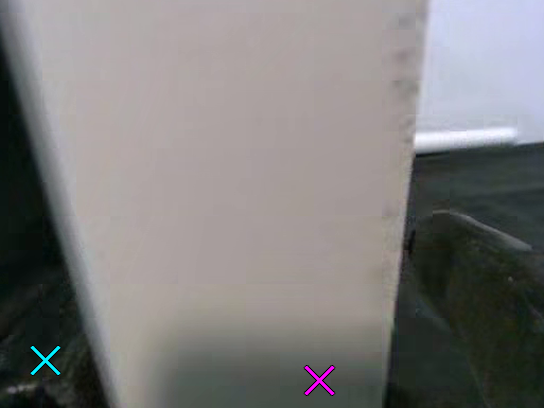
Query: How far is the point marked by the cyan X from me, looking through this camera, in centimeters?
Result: 5.8 centimetres
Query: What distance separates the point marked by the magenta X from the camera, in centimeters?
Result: 6.4 centimetres
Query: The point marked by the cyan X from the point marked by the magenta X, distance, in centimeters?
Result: 3.9 centimetres
